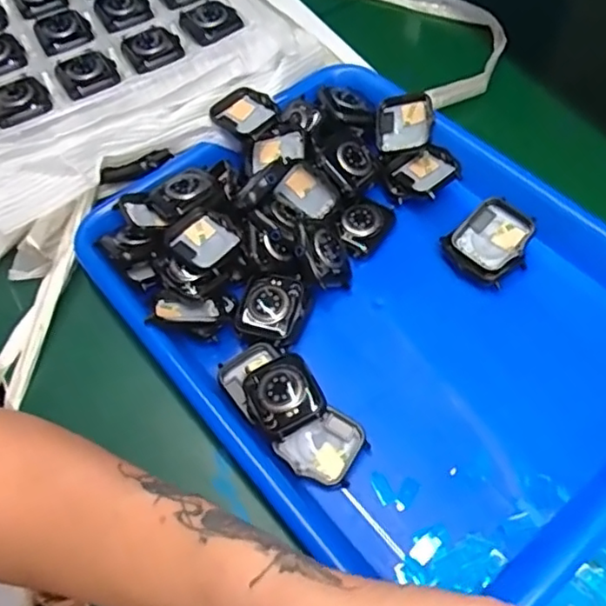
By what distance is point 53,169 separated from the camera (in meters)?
0.401

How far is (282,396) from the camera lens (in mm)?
328

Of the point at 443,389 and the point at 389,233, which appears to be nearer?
the point at 443,389

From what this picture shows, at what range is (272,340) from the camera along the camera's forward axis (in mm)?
355

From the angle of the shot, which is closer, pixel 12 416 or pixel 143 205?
pixel 12 416

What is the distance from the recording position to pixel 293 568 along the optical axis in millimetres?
220

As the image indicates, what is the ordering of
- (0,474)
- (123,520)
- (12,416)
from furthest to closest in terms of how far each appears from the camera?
(12,416)
(0,474)
(123,520)

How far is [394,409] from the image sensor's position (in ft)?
1.145

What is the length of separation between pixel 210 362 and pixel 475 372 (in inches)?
6.04

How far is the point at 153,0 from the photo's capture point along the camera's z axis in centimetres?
48.0

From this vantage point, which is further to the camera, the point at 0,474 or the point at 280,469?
the point at 280,469

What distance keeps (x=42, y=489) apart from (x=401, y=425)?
7.32 inches

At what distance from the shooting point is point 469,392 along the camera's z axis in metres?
0.351

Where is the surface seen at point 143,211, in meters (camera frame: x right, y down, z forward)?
(-0.107, -0.061, 0.411)

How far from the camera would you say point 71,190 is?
1.314 ft

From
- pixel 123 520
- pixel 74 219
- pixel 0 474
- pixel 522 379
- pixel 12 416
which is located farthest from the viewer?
pixel 74 219

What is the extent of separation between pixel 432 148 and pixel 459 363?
0.148 meters

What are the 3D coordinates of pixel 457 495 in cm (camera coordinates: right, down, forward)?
(8.0, 9.9, 31.8)

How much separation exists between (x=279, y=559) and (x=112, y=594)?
8.8 cm

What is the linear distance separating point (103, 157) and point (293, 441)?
236mm

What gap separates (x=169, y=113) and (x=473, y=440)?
293 mm

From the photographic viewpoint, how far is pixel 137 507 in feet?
0.830

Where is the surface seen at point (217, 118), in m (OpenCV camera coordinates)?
(-0.059, -0.129, 0.429)
